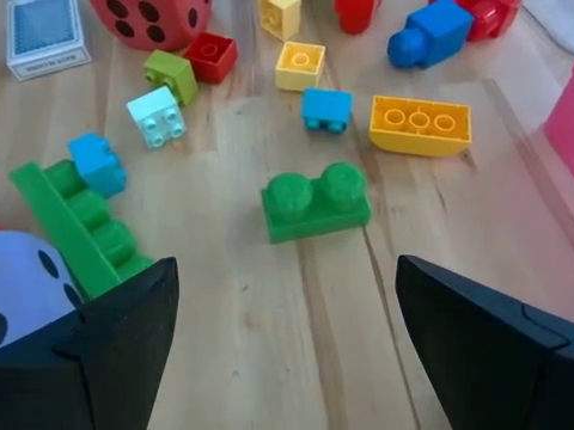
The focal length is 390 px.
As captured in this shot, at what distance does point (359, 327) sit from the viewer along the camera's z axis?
8.77 inches

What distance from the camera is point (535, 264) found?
23.9 centimetres

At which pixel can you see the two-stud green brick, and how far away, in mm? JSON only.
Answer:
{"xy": [315, 204], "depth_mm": 233}

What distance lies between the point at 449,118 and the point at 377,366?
0.542 ft

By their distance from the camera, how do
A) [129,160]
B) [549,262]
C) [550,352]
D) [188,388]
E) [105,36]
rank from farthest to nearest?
1. [105,36]
2. [129,160]
3. [549,262]
4. [188,388]
5. [550,352]

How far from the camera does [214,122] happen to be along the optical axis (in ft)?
0.973

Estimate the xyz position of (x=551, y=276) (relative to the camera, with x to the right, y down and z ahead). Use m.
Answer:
(0.154, 0.036, 0.236)

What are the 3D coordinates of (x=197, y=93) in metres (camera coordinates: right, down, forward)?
(-0.072, -0.098, 0.310)

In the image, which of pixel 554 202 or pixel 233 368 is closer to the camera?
pixel 233 368

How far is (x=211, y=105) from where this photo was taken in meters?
0.304

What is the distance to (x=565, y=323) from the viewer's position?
71 mm

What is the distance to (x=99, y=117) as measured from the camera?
0.989 feet

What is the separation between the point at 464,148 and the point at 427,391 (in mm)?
151

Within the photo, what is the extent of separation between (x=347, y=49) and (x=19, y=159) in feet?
0.909

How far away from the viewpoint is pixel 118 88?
316 millimetres

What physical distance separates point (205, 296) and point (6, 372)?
194 mm

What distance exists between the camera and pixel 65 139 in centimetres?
29.2

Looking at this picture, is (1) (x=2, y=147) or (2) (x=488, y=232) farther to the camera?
(1) (x=2, y=147)
